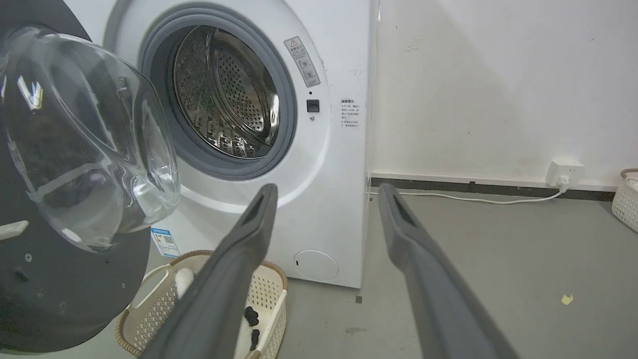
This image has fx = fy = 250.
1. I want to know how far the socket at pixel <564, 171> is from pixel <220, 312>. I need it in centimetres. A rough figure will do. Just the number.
118
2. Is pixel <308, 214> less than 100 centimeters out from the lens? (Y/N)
Y
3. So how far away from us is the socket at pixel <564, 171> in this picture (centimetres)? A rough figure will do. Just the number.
85
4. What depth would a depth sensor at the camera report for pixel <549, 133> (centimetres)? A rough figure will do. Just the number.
83
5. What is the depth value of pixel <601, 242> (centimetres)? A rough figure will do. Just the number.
72
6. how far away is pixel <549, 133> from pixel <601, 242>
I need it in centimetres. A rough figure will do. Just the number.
38
